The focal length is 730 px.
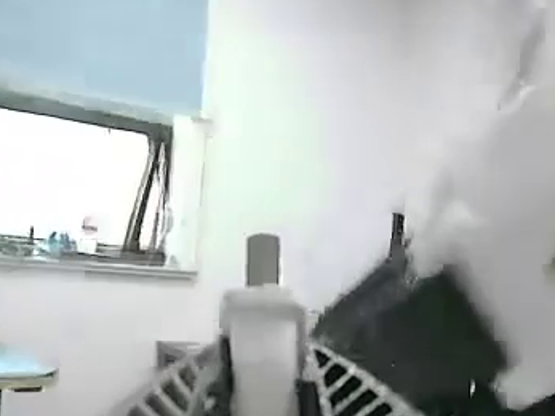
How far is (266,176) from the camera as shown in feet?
8.26

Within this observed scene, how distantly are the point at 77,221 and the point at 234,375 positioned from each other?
2100mm

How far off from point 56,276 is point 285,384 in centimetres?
207.7

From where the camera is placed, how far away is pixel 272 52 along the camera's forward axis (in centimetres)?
252.8

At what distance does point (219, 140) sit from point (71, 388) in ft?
2.94

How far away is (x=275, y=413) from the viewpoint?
0.11m

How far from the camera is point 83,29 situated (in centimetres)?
205.4

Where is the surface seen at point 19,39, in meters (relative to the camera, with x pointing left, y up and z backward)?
(0.686, 0.449, -1.937)

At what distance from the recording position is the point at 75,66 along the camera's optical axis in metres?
2.04

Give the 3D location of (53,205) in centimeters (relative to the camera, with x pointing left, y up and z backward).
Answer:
(64.5, 0.7, -209.4)

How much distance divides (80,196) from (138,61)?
1.426ft

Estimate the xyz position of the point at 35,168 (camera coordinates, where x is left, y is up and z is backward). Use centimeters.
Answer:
(68.6, 11.1, -206.4)

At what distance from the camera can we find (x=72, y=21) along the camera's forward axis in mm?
2031

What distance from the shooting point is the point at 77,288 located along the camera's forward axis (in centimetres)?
212.0

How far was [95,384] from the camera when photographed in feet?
7.05

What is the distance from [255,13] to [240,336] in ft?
8.09

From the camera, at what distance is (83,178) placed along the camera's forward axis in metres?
2.15
